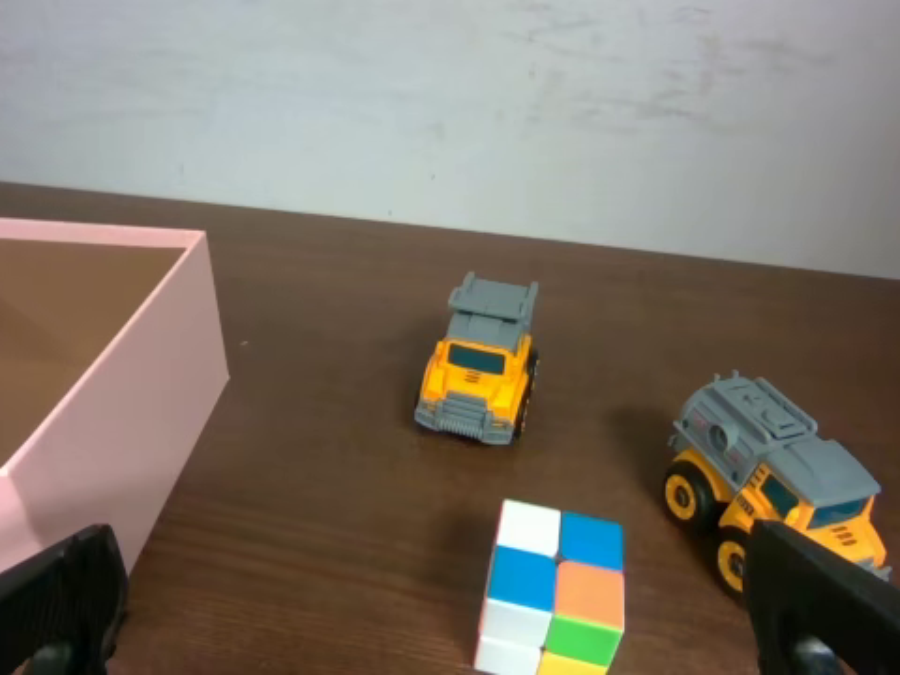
Query: If you faced the camera, which of your ears, right or left, would be farther from the box at column 25, row 366?
Result: left
Query: From the camera's view, which side of the gripper, left or right, is opposite the side the coloured cube at column 550, row 627 is on?
Result: left
